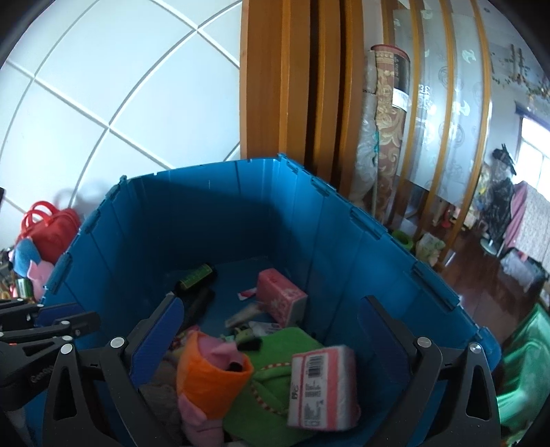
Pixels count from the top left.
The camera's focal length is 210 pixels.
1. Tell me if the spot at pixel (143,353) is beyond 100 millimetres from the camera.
No.
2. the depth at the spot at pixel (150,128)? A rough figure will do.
521 millimetres.
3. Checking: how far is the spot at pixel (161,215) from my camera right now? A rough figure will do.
477 millimetres.
